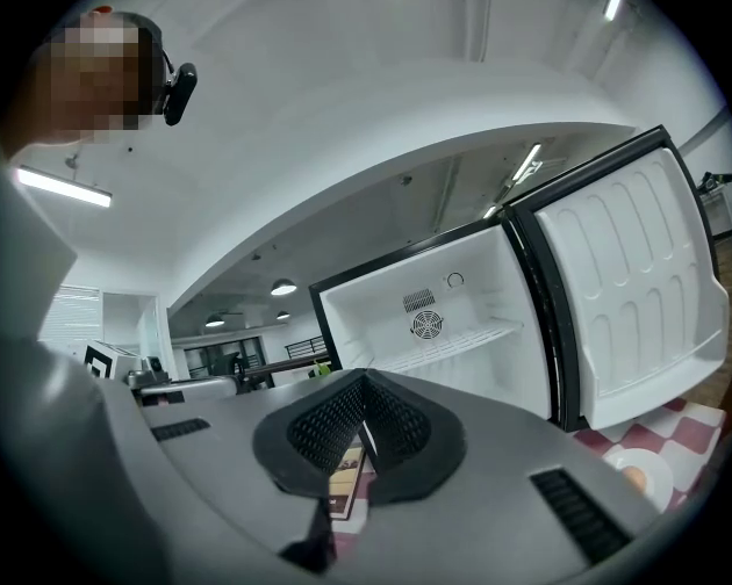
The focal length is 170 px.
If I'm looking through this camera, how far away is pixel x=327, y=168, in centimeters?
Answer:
123.6cm
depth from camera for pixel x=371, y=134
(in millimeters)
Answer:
1161mm
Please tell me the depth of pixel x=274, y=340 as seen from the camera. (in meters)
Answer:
6.468m
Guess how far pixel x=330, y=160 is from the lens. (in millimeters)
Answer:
1233mm
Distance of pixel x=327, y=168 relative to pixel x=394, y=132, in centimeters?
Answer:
62.9cm
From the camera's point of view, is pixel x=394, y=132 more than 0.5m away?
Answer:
yes
